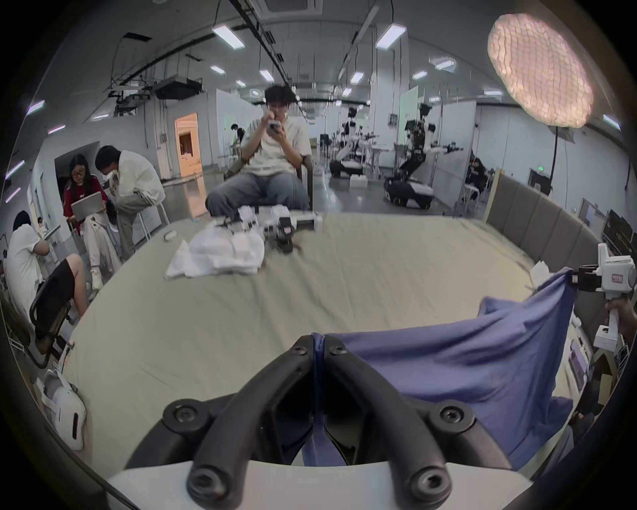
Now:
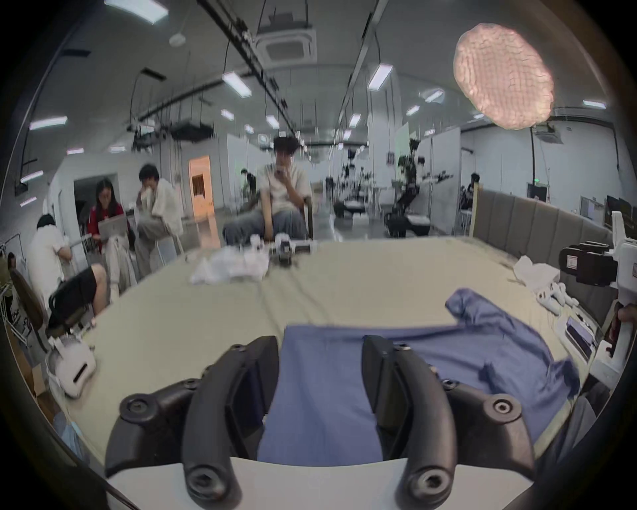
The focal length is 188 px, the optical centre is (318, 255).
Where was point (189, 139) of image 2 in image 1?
[175, 98]
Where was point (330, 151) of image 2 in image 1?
[327, 107]
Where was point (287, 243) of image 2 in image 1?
[287, 220]
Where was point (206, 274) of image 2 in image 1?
[187, 265]
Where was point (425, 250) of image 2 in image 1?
[441, 235]
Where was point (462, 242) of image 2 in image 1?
[477, 228]
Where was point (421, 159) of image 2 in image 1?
[431, 127]
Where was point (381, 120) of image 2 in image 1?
[386, 80]
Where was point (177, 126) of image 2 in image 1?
[162, 84]
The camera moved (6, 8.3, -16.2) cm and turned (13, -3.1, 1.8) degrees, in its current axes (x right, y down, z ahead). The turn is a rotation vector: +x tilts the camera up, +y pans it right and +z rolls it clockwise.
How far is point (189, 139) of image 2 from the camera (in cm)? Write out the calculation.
Match in image 1: (175, 98)
Lens distortion: too large to triangulate
Depth by eye ≈ 511.8 cm
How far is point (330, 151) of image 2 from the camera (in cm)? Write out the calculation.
Match in image 1: (327, 107)
Lens distortion: too large to triangulate
Depth by eye ≈ 696.3 cm
